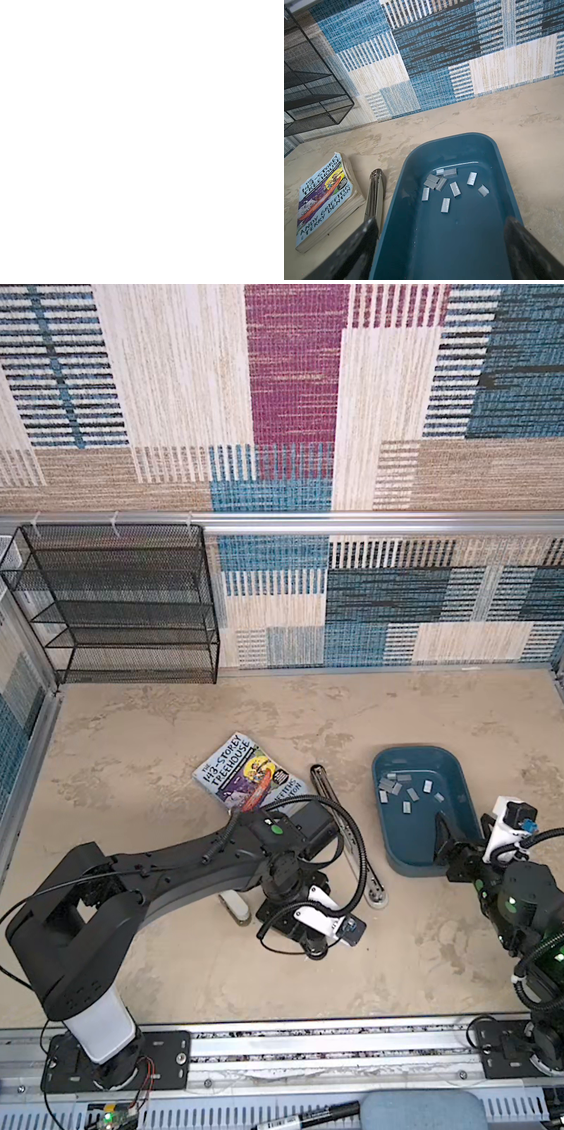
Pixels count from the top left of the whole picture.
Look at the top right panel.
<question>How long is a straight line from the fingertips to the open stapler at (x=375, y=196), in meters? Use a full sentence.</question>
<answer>Right now, the open stapler at (x=375, y=196) is 0.253 meters from the gripper tips.</answer>
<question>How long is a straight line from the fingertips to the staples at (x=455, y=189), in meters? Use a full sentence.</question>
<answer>Right now, the staples at (x=455, y=189) is 0.193 meters from the gripper tips.</answer>
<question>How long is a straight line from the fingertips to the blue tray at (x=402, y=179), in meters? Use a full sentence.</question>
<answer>Right now, the blue tray at (x=402, y=179) is 0.180 meters from the gripper tips.</answer>
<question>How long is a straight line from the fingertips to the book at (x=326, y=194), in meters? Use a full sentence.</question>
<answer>Right now, the book at (x=326, y=194) is 0.374 meters from the gripper tips.</answer>
